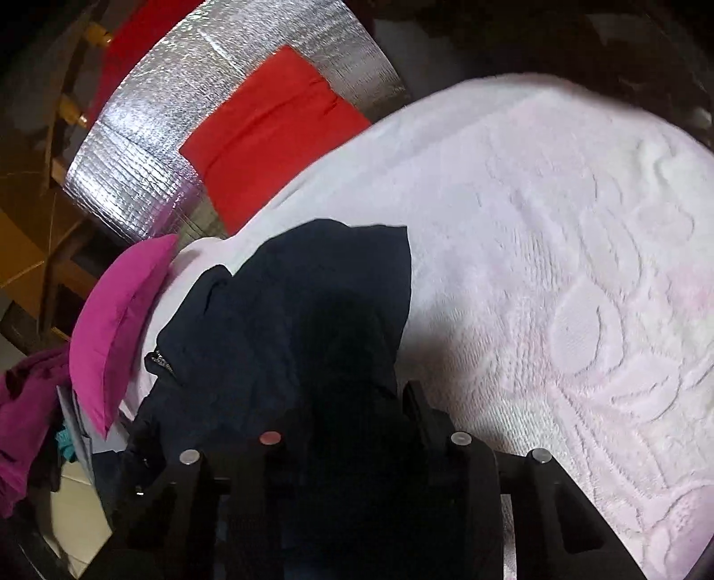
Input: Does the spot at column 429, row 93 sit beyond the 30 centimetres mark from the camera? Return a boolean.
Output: true
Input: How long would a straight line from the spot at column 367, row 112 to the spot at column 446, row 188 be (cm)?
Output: 60.4 centimetres or so.
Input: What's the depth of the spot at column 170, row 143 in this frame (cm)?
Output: Looks like 51.7 centimetres.
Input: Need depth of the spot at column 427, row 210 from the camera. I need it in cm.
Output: Roughly 20.2 centimetres.
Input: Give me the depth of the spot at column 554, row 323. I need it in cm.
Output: That's 11.4 centimetres.
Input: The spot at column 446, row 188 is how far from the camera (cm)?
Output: Around 20.3 centimetres.
